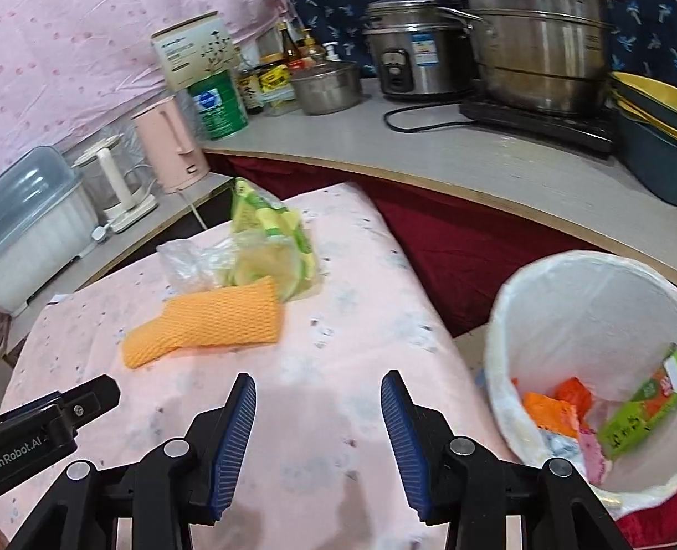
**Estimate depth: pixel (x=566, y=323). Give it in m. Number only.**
0.33

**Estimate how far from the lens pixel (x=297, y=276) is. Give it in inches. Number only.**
13

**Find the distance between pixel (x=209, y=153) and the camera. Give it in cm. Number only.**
87

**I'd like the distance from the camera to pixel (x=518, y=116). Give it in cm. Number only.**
46

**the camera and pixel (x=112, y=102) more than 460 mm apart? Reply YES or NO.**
YES

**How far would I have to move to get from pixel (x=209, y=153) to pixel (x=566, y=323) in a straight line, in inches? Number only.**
36

